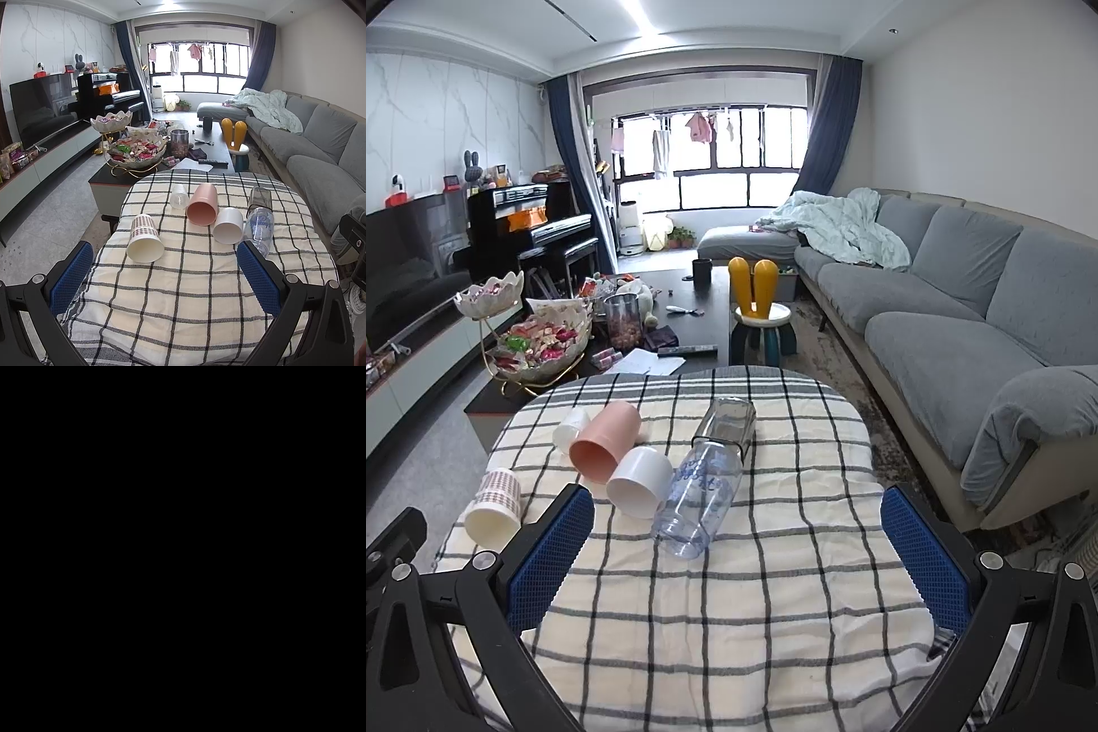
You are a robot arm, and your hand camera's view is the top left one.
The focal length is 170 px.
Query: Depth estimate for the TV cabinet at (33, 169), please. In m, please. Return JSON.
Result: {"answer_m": 1.159}
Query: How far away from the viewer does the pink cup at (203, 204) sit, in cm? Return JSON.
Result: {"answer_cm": 40.5}
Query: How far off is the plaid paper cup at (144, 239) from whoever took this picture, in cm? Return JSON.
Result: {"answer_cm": 30.9}
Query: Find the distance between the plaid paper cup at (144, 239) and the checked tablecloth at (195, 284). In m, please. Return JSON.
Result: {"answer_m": 0.132}
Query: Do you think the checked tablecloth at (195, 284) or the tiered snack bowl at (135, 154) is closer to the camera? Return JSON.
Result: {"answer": "checked tablecloth"}
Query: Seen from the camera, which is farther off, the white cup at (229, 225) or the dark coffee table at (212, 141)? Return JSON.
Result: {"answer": "dark coffee table"}
